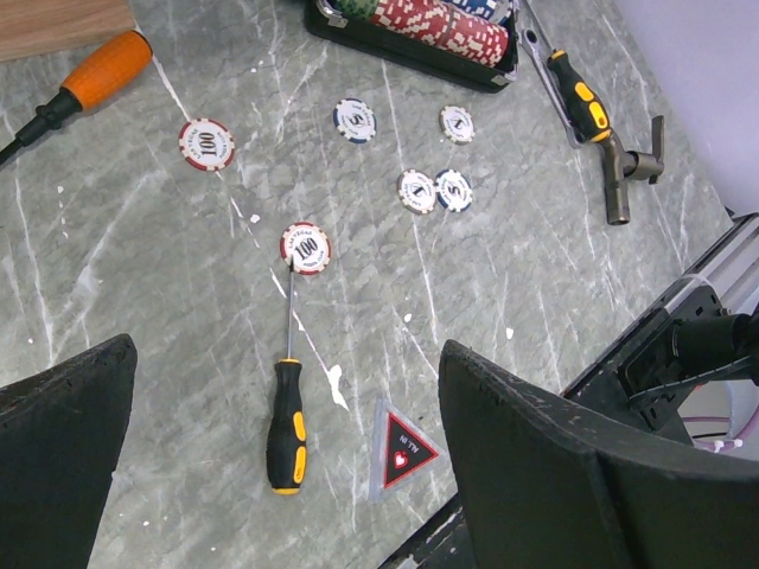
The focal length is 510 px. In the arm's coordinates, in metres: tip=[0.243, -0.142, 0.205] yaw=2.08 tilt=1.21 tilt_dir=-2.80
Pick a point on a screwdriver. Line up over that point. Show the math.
Screwdriver: at (110, 68)
Going straight down, the gripper lands at: (171, 395)
Offset right in the image ≈ -0.062 m
Offset up in the image ≈ 0.201 m
Image right, in the arm's axes = (cos(yaw), sin(yaw)) = (cos(2.08), sin(2.08)) = (-0.487, 0.873)
Image up, in the arm's axes = (-sin(yaw), cos(yaw)) = (-0.873, -0.487)
Move = offset right * image right + offset up * image up = -0.062 * (-0.487, 0.873) + 0.201 * (-0.873, -0.487) = (-0.145, -0.152) m
Target = tip + move = (0.243, -0.142) + (-0.145, -0.152) = (0.098, -0.294) m
Distance to move = sqrt((-0.145)^2 + (-0.152)^2) = 0.210 m
Lined up before moving (within 0.02 m)? 0.210 >= 0.02, so no
